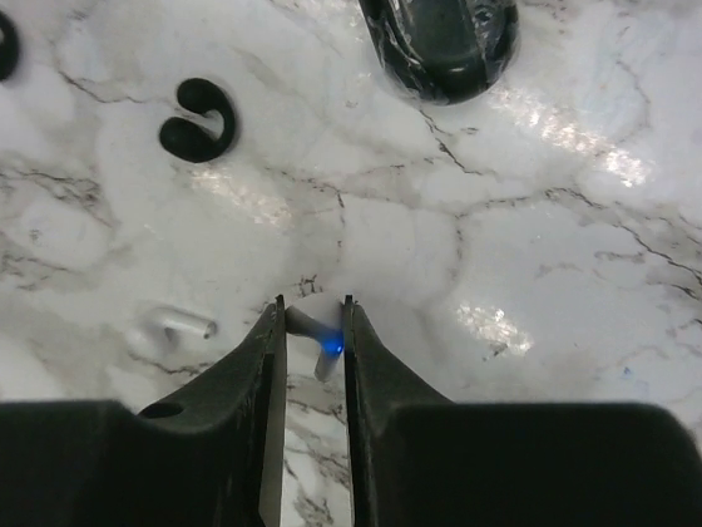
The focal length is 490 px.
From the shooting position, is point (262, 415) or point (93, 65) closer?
point (262, 415)

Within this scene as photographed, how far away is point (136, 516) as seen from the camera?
0.043 m

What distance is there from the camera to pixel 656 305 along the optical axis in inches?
6.65

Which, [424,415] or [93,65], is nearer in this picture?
[424,415]

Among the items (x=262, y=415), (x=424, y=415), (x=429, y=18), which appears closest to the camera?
(x=424, y=415)

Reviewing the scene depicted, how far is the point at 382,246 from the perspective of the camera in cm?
17.2

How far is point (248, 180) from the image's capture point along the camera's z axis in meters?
0.170

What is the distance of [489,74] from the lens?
134 millimetres

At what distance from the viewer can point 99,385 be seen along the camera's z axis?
202 mm

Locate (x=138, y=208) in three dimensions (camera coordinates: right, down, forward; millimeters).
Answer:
(-78, -20, 177)

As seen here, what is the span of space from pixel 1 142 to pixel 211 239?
0.086m

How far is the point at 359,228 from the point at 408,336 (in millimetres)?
44

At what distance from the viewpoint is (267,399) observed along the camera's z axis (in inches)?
3.61

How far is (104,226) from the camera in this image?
181 millimetres

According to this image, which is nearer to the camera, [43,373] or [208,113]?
[208,113]

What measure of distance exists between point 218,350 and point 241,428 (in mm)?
128

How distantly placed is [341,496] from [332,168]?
134 mm

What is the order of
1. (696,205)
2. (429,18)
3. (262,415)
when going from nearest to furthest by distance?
(262,415) → (429,18) → (696,205)

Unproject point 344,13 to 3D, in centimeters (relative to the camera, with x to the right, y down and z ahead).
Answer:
(-0.2, -7.8, 15.2)

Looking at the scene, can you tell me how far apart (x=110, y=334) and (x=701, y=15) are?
0.748ft

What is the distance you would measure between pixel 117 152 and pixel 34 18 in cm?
5.1

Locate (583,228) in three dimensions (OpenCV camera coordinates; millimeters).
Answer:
(77, -11, 164)

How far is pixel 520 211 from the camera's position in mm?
164
